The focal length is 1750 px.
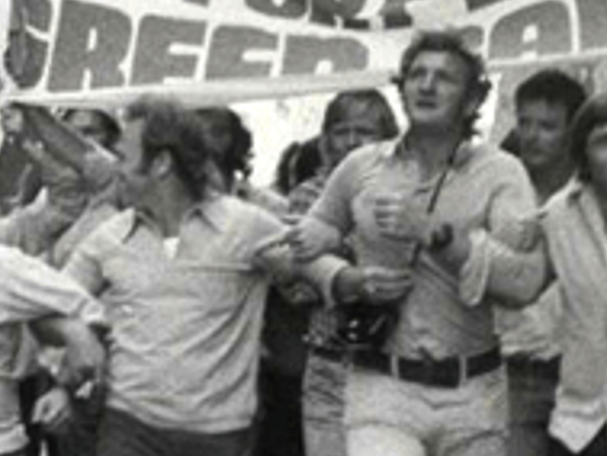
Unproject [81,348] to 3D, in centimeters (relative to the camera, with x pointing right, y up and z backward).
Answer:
(-63, -35, -516)

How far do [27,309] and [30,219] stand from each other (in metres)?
2.15

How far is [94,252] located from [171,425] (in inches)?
23.6

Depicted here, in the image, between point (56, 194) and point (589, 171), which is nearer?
point (589, 171)

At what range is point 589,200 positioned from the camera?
201 inches

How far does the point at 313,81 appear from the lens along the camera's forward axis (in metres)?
6.07

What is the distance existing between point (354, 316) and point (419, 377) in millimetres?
252

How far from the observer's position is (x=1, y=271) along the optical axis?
5260 millimetres

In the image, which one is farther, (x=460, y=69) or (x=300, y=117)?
(x=300, y=117)

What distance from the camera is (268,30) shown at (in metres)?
6.22

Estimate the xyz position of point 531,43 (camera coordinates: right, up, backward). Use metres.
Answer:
(0.75, 0.61, -5.76)

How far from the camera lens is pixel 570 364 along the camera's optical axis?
16.5ft

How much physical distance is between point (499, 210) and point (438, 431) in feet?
2.20

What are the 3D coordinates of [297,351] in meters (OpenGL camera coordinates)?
(-0.02, -0.46, -6.57)

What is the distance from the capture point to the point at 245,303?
5337mm

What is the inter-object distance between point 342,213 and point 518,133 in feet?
5.14

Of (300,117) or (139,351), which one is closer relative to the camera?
(139,351)

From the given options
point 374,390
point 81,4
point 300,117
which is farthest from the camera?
point 300,117

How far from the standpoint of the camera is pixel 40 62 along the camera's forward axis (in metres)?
6.34

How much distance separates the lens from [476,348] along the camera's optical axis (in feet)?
16.5

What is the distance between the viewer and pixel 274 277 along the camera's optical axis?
532cm

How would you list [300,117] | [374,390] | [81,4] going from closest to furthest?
[374,390] < [81,4] < [300,117]

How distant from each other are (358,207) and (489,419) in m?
0.73
